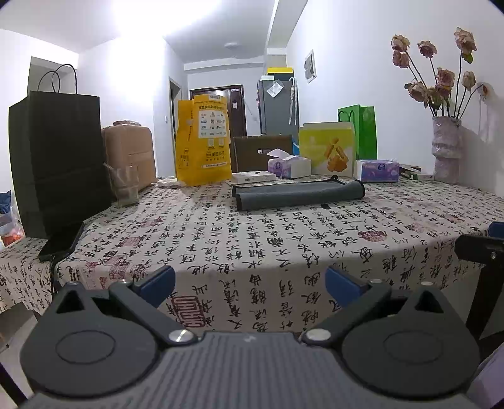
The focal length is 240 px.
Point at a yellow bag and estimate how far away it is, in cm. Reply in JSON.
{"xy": [203, 141], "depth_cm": 75.0}
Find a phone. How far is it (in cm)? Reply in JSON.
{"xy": [61, 240], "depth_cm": 33.5}
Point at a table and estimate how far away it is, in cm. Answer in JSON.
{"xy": [283, 251], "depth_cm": 29.8}
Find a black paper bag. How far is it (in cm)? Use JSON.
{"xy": [56, 170], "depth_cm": 39.0}
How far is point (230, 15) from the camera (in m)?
2.462
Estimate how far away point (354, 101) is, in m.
1.528
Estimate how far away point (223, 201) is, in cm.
56.1
